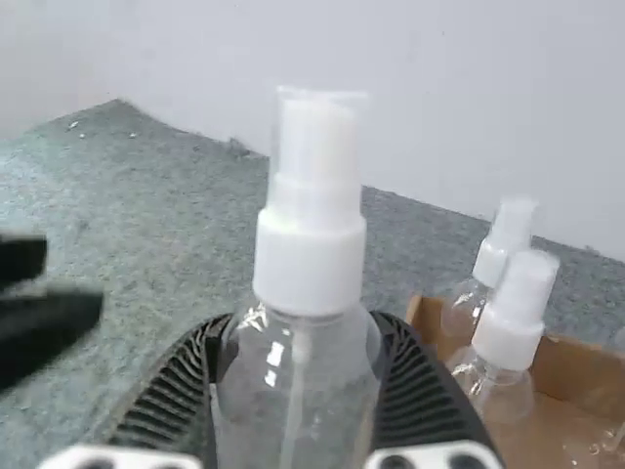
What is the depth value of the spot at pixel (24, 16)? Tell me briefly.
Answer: I'd say 67.9 centimetres.
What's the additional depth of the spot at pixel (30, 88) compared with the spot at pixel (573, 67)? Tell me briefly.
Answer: The spot at pixel (30, 88) sits 40.2 centimetres further back.
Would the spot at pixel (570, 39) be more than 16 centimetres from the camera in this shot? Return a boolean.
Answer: True
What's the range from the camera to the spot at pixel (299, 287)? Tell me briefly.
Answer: 8.7 centimetres.
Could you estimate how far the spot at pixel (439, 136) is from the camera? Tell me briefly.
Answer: Depth: 45.1 centimetres.
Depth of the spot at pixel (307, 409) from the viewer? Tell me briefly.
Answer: About 9.8 centimetres.
